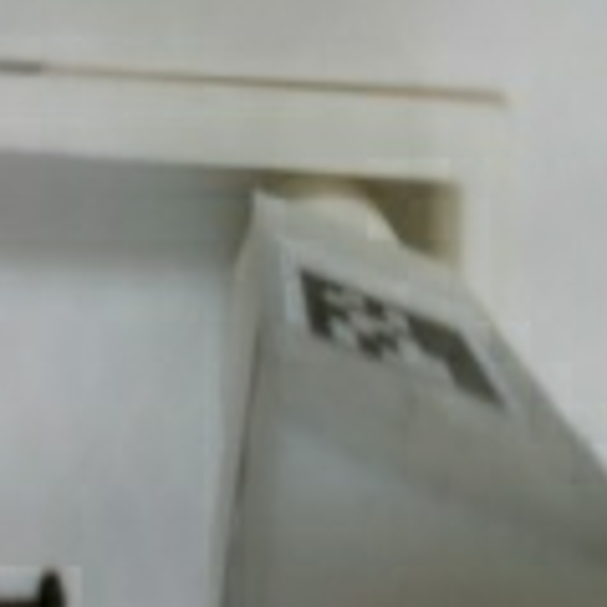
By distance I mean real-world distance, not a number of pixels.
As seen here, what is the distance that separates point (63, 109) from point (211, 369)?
43 mm

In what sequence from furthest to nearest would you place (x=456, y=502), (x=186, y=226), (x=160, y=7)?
(x=186, y=226) → (x=160, y=7) → (x=456, y=502)

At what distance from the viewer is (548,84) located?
11.7 centimetres

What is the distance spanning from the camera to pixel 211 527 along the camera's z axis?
0.492ft

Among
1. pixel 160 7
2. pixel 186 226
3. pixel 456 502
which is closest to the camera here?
pixel 456 502

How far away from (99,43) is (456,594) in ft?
0.240

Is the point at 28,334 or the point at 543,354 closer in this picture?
the point at 543,354

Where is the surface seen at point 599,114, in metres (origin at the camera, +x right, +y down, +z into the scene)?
(0.043, -0.016, 0.118)

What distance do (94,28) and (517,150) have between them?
0.062 m

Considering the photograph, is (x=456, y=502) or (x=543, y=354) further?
(x=543, y=354)

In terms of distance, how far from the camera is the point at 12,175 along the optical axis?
0.140m

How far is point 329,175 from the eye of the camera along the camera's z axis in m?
0.120

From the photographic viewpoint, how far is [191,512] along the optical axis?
0.491 ft

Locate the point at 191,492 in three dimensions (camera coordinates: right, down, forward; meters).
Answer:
(-0.021, 0.020, 0.149)

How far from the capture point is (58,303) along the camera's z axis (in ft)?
0.471

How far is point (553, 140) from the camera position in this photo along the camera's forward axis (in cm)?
11.8

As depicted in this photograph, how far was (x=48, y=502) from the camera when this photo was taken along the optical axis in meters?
0.148

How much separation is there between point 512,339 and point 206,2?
2.09 inches

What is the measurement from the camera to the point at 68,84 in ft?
0.371

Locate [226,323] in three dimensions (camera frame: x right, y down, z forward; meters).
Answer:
(-0.014, 0.002, 0.146)

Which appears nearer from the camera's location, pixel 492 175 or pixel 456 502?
pixel 456 502

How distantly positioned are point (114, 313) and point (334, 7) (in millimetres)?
55
